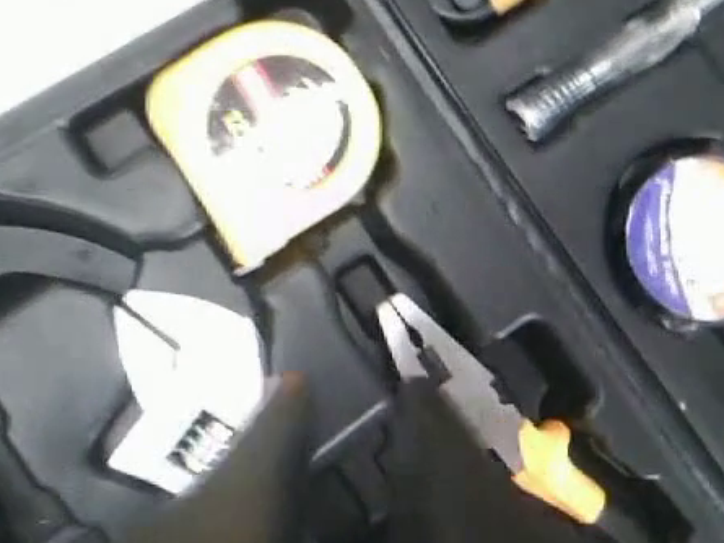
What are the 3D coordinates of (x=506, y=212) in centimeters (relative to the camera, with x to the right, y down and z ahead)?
(4.0, -1.7, 22.5)

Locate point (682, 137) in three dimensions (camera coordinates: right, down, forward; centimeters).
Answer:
(9.7, -4.1, 24.6)

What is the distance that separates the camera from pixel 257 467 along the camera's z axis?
0.288ft

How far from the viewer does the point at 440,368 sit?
221 mm

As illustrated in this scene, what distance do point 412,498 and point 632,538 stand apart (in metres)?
0.153

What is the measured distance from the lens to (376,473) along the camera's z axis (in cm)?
21.2

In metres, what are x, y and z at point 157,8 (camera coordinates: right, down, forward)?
(-0.062, -0.080, 0.240)

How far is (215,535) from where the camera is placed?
2.87 inches

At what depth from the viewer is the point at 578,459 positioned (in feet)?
0.743

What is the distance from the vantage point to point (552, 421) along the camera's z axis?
0.228 metres

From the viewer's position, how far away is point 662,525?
22.7cm

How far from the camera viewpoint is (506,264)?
0.223 meters

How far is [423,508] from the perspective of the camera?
0.292 ft
